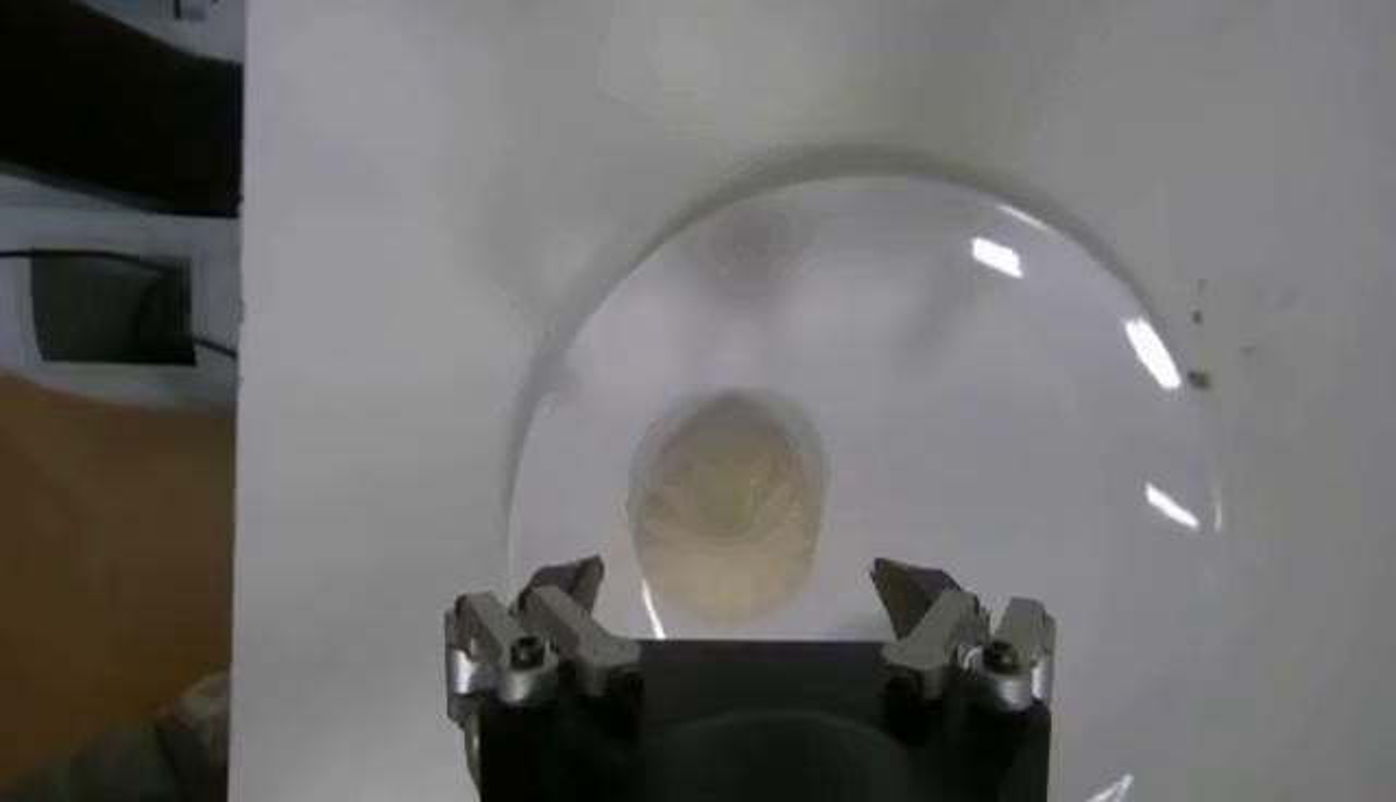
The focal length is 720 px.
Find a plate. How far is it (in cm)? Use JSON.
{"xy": [1048, 417], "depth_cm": 33.2}
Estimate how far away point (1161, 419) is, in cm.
32.6
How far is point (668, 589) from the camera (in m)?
0.291
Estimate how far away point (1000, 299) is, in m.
0.323
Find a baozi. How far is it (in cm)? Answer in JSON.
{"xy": [725, 511], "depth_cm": 27.9}
